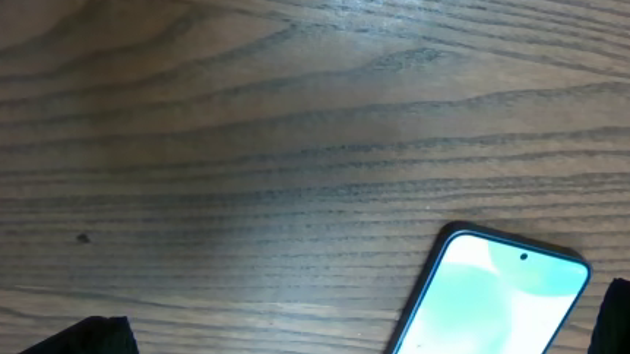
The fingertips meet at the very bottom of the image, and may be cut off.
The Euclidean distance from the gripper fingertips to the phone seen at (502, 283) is 14 centimeters.
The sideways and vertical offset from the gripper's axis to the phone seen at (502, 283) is 7 centimeters right and 6 centimeters down.
